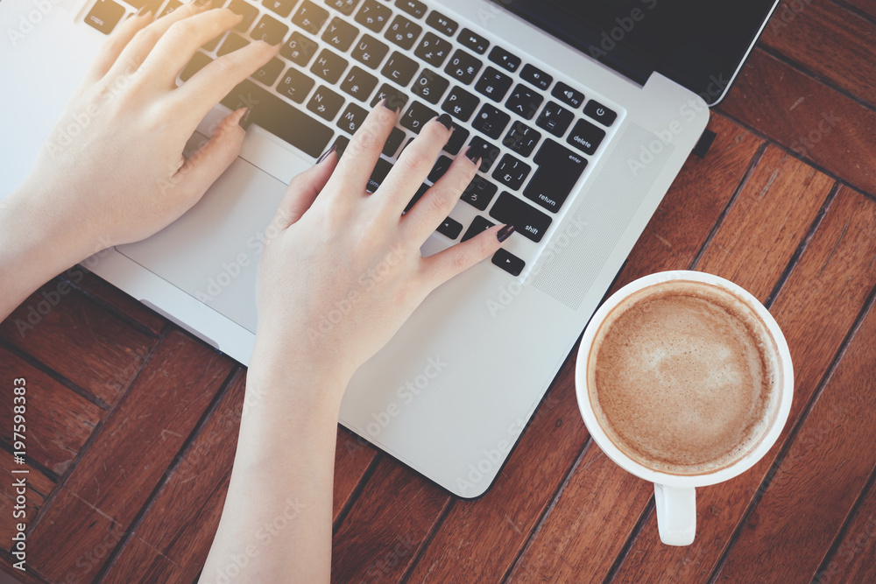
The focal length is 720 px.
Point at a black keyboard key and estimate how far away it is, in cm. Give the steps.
Location: (280, 118)
Endpoints: (232, 89), (327, 145)
Size in the image = sqrt((327 - 232)**2 + (145 - 89)**2) = 110 px
Actual size ~ 5.1 cm
Distance from the camera = focal length * actual size / size in the image = 720 * 5.1 / 110 = 33.4 cm
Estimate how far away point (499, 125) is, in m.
0.327
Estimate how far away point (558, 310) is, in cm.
32.3
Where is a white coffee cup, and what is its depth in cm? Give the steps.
Location: (670, 483)
Endpoints: (678, 544), (686, 270)
Size in the image = sqrt((686 - 678)**2 + (544 - 270)**2) = 274 px
Actual size ~ 11.4 cm
Distance from the camera = focal length * actual size / size in the image = 720 * 11.4 / 274 = 30.0 cm
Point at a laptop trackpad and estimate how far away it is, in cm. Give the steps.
Location: (218, 242)
Endpoints: (185, 291), (290, 156)
Size in the image = sqrt((290 - 185)**2 + (291 - 156)**2) = 171 px
Actual size ~ 8.0 cm
Distance from the camera = focal length * actual size / size in the image = 720 * 8.0 / 171 = 33.7 cm
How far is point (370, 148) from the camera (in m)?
0.321
